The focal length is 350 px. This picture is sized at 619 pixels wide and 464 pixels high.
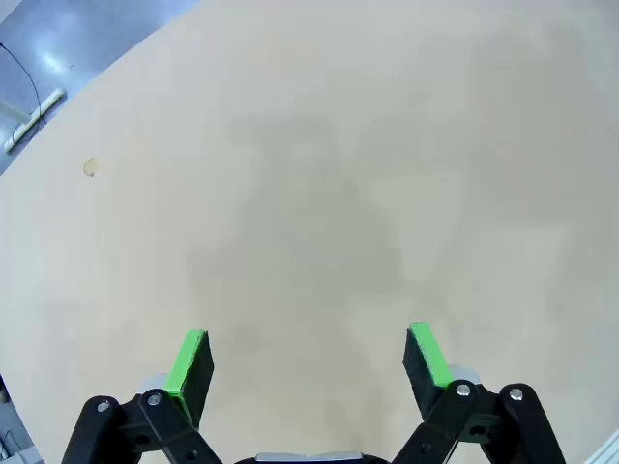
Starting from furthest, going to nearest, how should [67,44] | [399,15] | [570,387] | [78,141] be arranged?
[67,44] > [78,141] > [399,15] > [570,387]

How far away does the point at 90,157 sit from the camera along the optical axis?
0.953ft

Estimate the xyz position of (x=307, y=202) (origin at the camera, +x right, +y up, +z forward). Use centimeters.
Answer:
(-0.1, 2.7, 26.1)

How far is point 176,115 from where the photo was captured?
284 millimetres

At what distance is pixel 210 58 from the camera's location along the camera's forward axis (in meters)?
0.29

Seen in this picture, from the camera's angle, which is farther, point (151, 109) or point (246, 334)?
point (151, 109)

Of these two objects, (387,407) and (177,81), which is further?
(177,81)

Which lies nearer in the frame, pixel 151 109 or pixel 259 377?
pixel 259 377

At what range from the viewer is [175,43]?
296 millimetres

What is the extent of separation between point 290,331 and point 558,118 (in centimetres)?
29.5

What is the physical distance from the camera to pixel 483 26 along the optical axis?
10.36 inches

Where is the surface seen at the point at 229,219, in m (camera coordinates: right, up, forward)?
(-0.061, 0.014, 0.266)

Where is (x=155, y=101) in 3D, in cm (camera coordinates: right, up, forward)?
(-14.3, 12.7, 28.9)

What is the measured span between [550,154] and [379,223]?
0.17 meters

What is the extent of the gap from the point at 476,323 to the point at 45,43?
2536mm

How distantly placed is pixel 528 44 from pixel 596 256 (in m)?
0.21

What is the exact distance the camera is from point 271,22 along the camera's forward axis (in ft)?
0.94

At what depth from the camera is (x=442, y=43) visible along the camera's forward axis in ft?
0.87

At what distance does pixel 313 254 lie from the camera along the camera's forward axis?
0.26 m

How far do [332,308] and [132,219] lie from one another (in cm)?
18.3

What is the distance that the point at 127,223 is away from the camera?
10.87 inches

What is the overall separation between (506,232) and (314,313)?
0.16 m

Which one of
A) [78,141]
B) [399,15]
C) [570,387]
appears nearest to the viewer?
[570,387]
